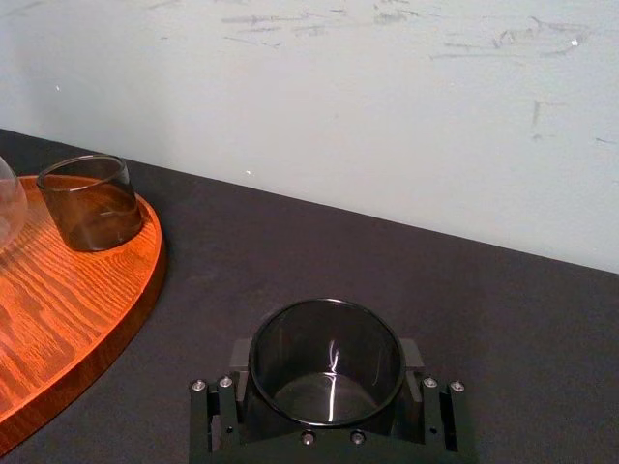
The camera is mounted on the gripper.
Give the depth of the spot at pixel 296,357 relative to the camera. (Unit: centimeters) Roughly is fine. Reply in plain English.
Close to 19 cm.
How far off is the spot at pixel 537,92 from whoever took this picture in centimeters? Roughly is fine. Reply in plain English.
About 26 cm.
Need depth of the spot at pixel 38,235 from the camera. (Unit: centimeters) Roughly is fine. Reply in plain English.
Close to 34 cm.
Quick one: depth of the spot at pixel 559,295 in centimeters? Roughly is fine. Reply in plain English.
Roughly 27 cm.
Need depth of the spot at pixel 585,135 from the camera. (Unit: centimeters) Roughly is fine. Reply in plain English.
Estimated at 26 cm.
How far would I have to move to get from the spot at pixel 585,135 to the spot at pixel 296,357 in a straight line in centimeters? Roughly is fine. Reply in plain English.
It's about 25 cm.
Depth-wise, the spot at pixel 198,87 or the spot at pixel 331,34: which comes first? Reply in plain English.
I'd say the spot at pixel 331,34.
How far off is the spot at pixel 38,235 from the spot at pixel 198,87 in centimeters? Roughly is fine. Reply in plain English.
Best guess: 21 cm.
